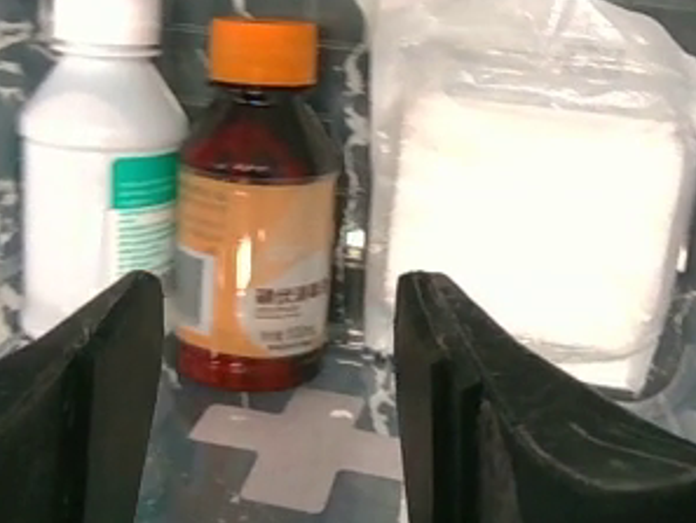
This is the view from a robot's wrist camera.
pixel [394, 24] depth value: 10 inches
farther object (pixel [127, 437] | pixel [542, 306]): pixel [542, 306]
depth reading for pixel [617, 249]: 10 inches
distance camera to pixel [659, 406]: 11 inches
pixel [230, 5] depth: 11 inches
